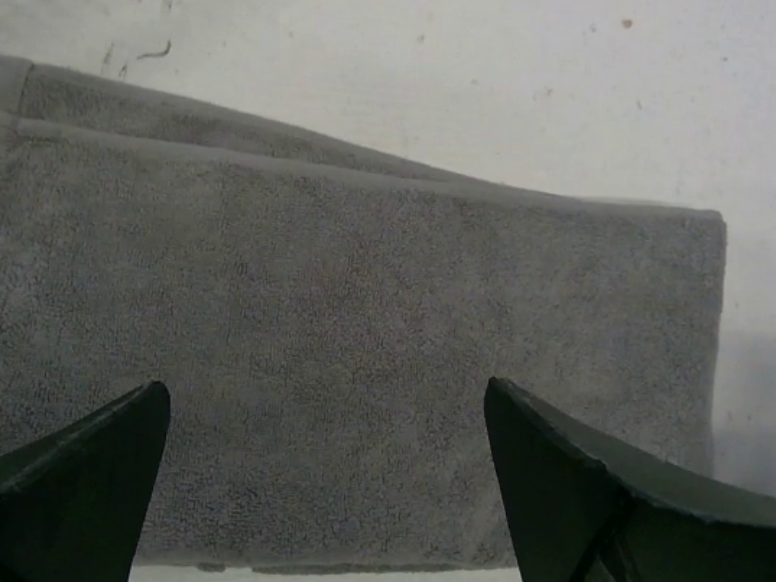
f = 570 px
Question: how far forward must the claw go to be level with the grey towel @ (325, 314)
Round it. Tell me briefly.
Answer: About 0.08 m along the axis.

